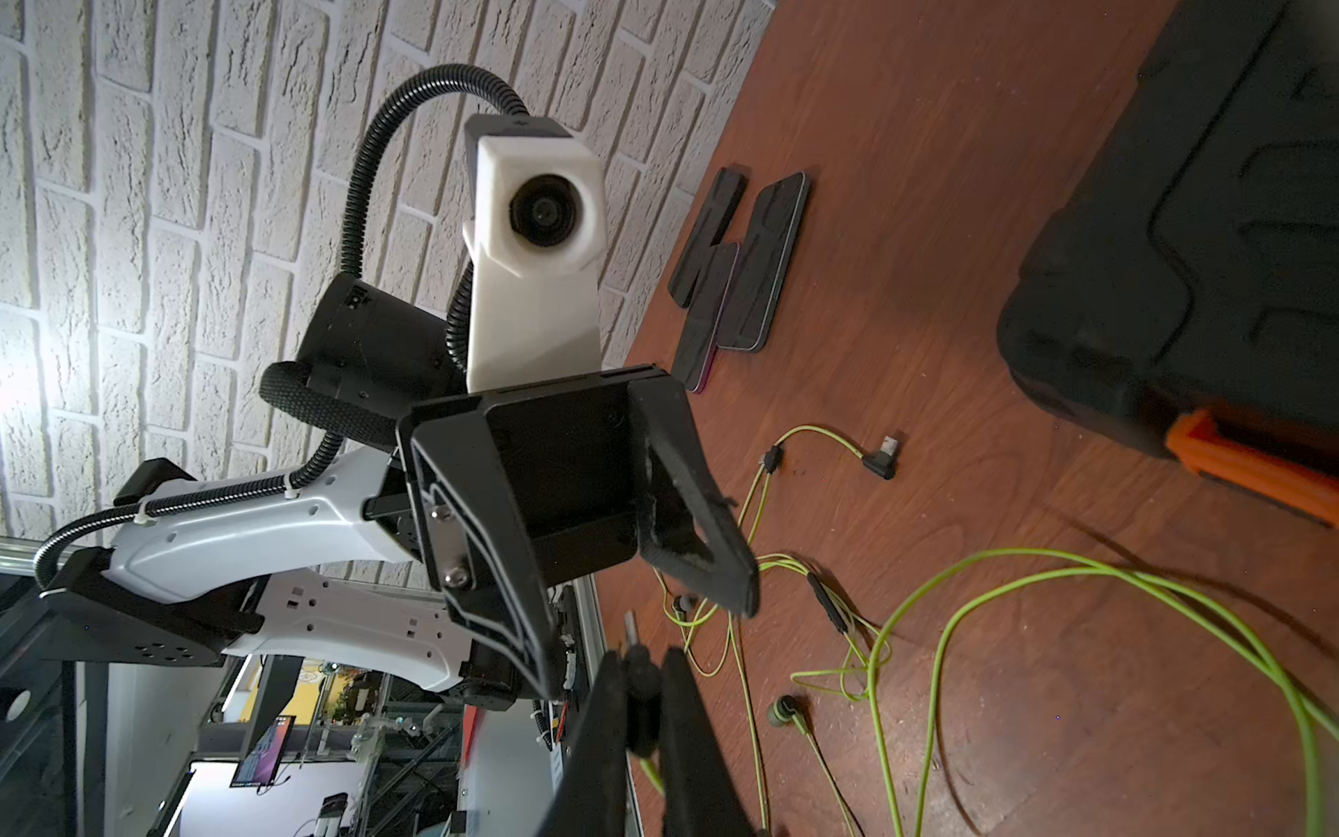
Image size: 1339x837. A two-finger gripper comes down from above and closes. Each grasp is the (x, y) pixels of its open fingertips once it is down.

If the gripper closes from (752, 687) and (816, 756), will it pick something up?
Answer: No

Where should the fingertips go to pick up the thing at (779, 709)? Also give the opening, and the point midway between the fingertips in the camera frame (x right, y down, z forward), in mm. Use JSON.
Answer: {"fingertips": [[773, 672], [806, 760]], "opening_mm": 46, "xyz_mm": [84, 166, 275]}

